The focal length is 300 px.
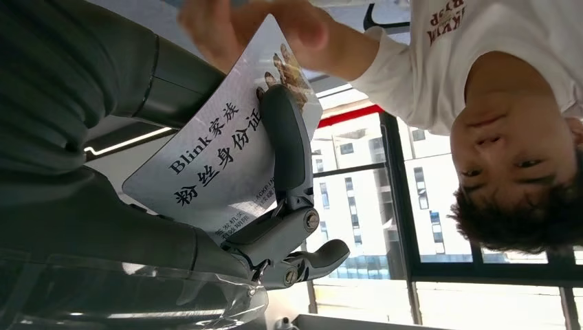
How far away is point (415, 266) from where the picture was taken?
313.9cm

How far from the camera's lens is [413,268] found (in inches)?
123.86

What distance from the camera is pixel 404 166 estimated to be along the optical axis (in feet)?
10.431

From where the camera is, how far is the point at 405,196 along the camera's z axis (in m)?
3.173

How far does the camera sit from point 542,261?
2598 mm

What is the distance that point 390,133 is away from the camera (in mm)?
3224

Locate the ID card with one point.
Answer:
(227, 161)
